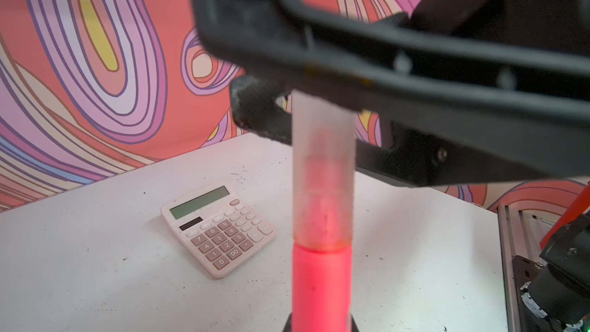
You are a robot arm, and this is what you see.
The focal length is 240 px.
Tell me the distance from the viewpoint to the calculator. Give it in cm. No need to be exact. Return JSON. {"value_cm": 37}
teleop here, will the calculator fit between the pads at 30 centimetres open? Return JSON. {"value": true}
